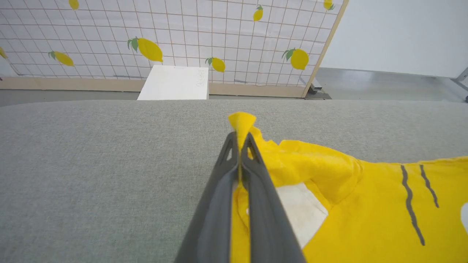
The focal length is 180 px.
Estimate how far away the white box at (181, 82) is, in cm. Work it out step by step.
Physical span ≈ 22.3 cm
Edges: (144, 82), (207, 82)
Span in pixels = 207 − 144 = 63 px
Depth = focal length × physical span / span in pixels = 180 × 22.3 / 63 = 63.7 cm
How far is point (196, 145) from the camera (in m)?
0.208
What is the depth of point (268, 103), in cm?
27.8
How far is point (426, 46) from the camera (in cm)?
91.2
